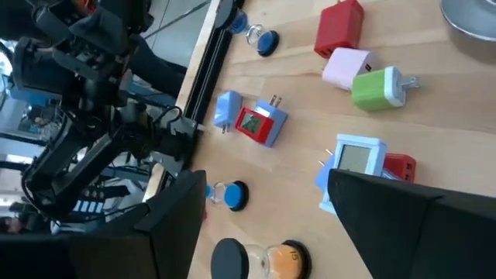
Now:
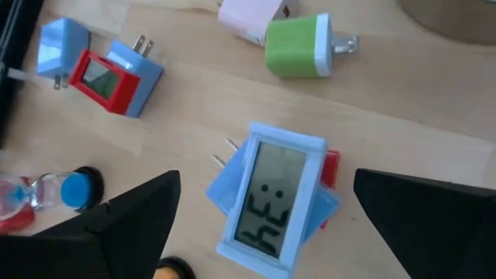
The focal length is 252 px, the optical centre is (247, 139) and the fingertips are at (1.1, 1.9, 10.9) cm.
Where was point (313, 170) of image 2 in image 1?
[374, 157]
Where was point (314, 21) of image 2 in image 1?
[383, 72]
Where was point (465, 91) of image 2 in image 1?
out of view
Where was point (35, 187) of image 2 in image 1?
[214, 189]
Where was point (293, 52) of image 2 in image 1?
[370, 93]
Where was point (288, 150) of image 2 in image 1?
[360, 148]
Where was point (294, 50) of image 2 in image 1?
[371, 92]
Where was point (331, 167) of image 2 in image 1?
[401, 165]
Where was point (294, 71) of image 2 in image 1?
[374, 105]
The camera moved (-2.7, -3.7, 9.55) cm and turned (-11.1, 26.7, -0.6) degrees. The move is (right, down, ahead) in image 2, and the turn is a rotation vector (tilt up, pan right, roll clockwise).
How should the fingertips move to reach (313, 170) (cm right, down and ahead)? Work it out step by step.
Match in image 1: (374, 157)
Lens distortion: small
With the camera's turn undone = (374, 157) rotated by (11.1, -26.7, 0.6) degrees = (247, 108)
Disparity in x = 247 − 313 = -66 px
Pixels from centre = 247 − 247 = 0 px
Depth = (focal length × move right − pixels from centre × move ahead) / disparity = (252 × (-2.7) − 0 × 9.55) / (-66) = (-680.4 − 0) / (-66) = -680.4 / (-66) = 10.3 cm
Right of the camera = (x − centre x) × depth / focal length = (313 − 247) × 10.3 / 252 = 2.7 cm
Down from the camera = (y − centre y) × depth / focal length = (170 − 139) × 10.3 / 252 = 1.3 cm
Offset = (right, down, depth) − fingertips = (2.7, 1.3, 10.3) − (1.1, 1.9, 10.9) = (1.6, -0.6, -0.6) cm
Is that point where the fingertips would close? yes
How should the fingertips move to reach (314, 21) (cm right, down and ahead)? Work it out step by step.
Match in image 1: (383, 72)
Lens distortion: small
With the camera's turn undone = (383, 72) rotated by (11.1, -26.7, 0.6) degrees = (259, 29)
Disparity in x = 259 − 314 = -55 px
Pixels from centre = 259 − 247 = 12 px
Depth = (focal length × move right − pixels from centre × move ahead) / disparity = (252 × (-2.7) − 12 × 9.55) / (-55) = (-680.4 − 114.6) / (-55) = -795 / (-55) = 14.5 cm
Right of the camera = (x − centre x) × depth / focal length = (314 − 247) × 14.5 / 252 = 3.9 cm
Down from the camera = (y − centre y) × depth / focal length = (21 − 139) × 14.5 / 252 = -6.8 cm
Offset = (right, down, depth) − fingertips = (3.9, -6.8, 14.5) − (1.1, 1.9, 10.9) = (2.8, -8.7, 3.6) cm
Is that point where the fingertips would close? no
